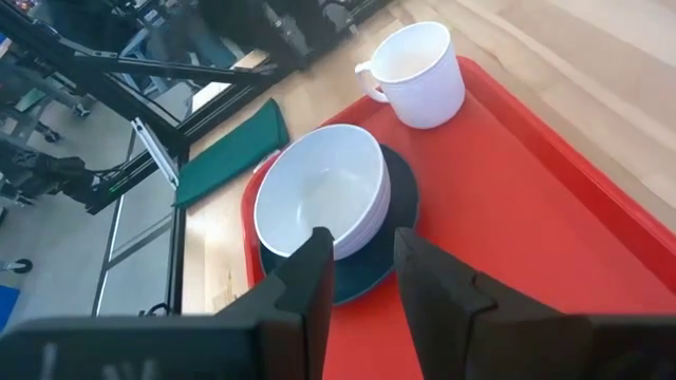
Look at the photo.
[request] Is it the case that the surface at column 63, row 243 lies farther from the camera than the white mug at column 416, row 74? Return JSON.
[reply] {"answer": true}
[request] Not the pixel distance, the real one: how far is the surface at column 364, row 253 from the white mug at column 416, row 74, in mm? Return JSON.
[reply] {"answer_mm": 184}
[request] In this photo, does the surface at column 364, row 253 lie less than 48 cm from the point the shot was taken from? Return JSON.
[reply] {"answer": true}
